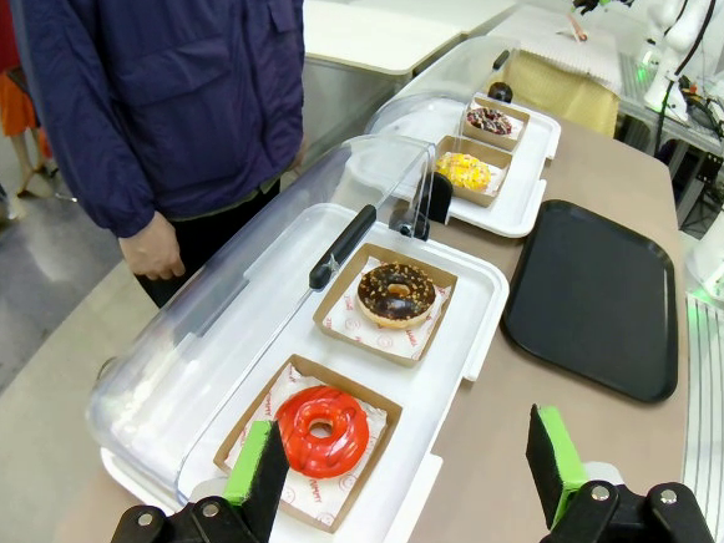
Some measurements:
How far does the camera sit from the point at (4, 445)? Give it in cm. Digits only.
109.9
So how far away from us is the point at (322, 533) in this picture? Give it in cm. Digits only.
36.1
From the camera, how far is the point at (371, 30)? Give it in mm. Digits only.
1331
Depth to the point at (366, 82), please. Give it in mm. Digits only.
2080
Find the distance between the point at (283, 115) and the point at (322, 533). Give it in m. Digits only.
0.591
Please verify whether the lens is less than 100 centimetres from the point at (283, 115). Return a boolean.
true
